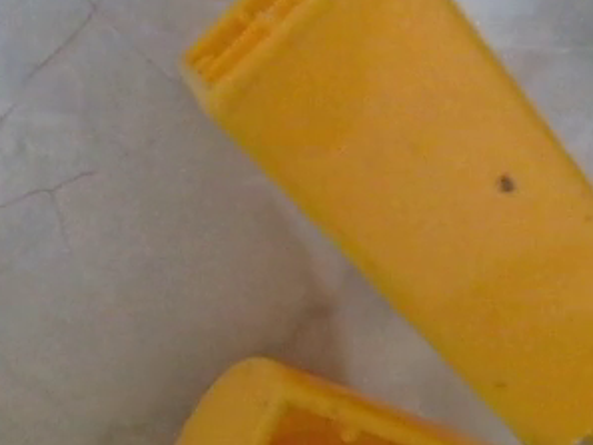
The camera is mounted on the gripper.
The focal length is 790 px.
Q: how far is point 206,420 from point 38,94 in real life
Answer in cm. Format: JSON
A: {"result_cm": 4}
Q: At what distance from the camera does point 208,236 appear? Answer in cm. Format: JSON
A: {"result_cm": 8}
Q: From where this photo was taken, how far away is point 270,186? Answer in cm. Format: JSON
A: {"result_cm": 8}
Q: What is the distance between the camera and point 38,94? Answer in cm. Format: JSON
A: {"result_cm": 7}
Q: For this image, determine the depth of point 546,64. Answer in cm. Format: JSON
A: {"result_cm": 8}
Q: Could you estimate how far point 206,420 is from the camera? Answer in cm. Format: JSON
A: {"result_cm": 8}
